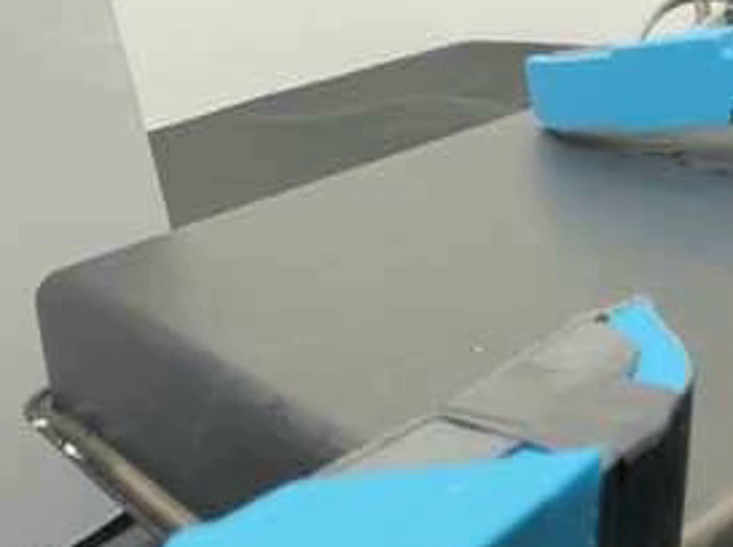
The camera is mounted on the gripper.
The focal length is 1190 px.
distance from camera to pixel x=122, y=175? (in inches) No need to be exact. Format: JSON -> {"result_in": 16}
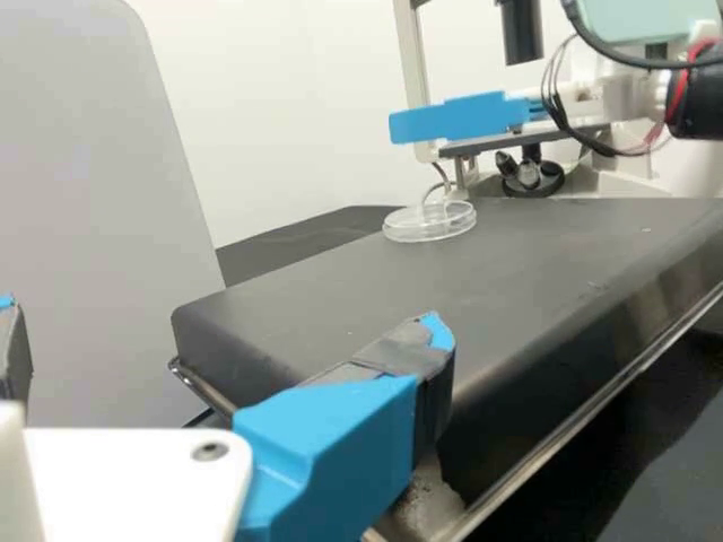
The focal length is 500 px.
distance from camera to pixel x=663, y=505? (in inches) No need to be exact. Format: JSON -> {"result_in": 9}
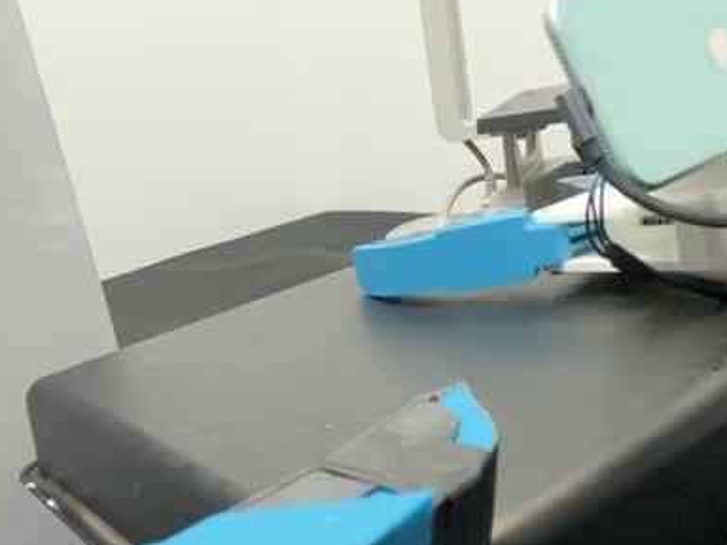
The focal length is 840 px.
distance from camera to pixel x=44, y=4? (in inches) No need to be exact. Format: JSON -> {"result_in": 41}
